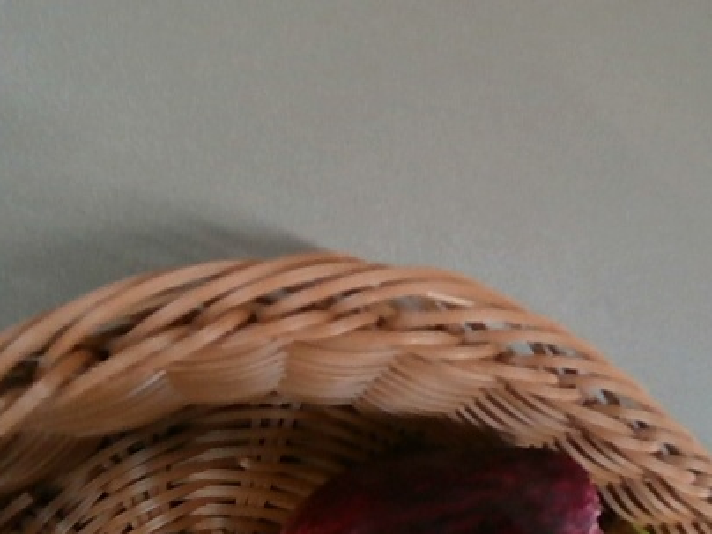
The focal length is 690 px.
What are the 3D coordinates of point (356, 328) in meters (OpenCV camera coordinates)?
(0.000, 0.012, 0.134)

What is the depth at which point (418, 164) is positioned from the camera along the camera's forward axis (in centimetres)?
20.9

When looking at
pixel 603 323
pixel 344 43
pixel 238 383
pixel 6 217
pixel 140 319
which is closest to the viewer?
pixel 140 319

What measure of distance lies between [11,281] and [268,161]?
2.81 inches

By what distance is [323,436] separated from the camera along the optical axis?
188 millimetres

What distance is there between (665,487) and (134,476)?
0.451ft

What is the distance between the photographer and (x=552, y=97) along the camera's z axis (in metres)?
0.220

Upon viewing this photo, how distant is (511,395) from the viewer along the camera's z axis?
0.527ft

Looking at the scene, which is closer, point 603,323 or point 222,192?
point 222,192

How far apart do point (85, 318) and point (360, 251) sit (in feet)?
0.327

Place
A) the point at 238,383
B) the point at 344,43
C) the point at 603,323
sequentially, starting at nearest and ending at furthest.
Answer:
the point at 238,383 → the point at 344,43 → the point at 603,323

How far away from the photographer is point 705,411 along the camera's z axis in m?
0.243

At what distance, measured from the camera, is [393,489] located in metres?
0.156

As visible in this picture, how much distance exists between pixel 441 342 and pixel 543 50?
123 millimetres

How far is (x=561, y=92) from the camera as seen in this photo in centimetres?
22.1

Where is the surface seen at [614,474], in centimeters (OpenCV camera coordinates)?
(6.9, 5.6, 17.4)

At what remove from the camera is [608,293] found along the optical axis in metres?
0.229

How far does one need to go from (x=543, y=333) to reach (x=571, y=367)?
0.50 inches

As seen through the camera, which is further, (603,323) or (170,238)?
(603,323)

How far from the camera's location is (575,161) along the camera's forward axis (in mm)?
223

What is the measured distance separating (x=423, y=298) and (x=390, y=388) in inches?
1.12

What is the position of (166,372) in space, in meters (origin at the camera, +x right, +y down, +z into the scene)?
(-0.033, 0.019, 0.124)

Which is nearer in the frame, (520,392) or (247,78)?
(520,392)
